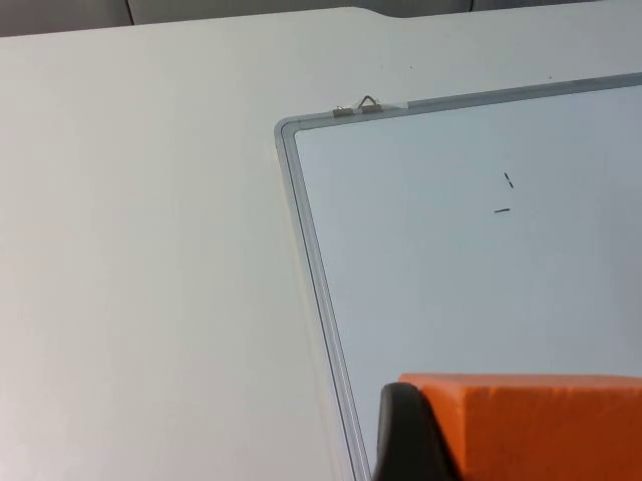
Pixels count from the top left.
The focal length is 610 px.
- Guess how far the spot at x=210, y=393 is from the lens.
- about 41.3 cm
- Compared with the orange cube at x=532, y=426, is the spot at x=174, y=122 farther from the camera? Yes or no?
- yes
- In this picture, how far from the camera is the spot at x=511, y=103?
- about 57.6 cm
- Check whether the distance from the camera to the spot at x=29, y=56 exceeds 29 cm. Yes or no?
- yes
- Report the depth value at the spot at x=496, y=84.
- about 60.1 cm
